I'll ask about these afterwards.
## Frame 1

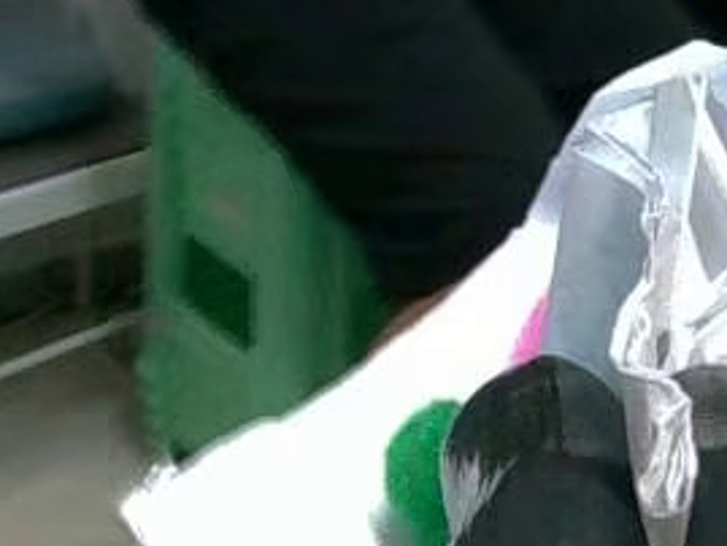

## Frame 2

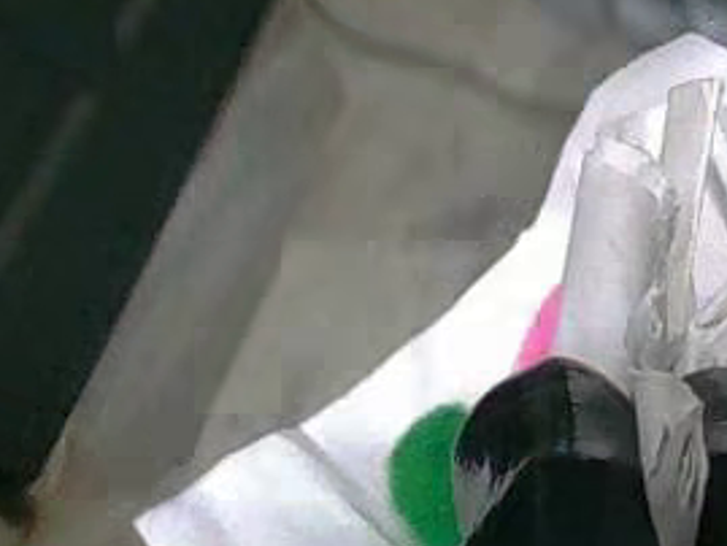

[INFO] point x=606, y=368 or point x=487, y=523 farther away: point x=606, y=368
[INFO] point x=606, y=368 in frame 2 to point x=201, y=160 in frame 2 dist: 1120 millimetres
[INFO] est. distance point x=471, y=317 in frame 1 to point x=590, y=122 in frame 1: 27 millimetres
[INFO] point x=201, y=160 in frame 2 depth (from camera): 1193 millimetres
